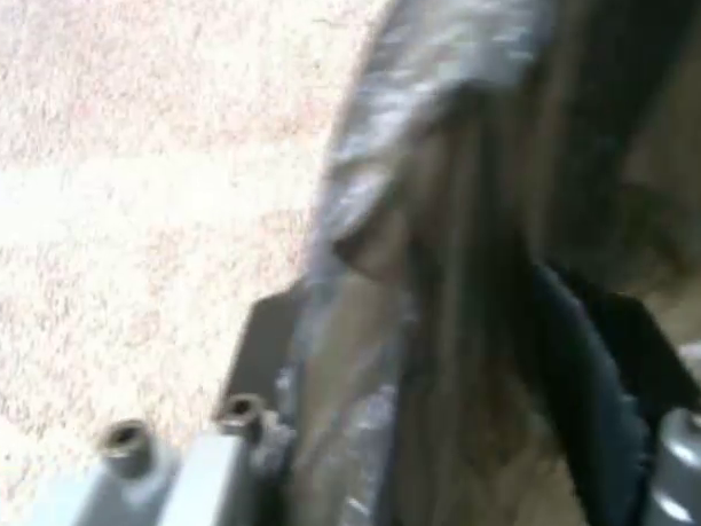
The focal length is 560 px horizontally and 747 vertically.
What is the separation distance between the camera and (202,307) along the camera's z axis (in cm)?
35.0

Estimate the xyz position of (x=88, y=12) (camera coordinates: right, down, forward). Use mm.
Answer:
(-206, -148, 456)

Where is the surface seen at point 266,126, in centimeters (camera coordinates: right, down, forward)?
(-5.8, -7.1, 39.9)

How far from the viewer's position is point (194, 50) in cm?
43.1

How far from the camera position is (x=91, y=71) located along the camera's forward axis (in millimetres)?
431

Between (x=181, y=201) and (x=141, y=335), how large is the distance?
7.4cm

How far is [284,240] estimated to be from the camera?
363 millimetres

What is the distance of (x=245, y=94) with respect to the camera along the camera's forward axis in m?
0.411

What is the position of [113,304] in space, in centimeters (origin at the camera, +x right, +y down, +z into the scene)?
(-14.8, 2.0, 35.6)

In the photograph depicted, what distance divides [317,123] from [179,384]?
16.2 cm

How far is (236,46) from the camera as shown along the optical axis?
1.406 ft

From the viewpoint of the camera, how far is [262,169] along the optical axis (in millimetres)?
386

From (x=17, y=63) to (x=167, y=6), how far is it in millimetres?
118

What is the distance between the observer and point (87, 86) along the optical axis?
1.400ft

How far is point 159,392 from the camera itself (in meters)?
0.330
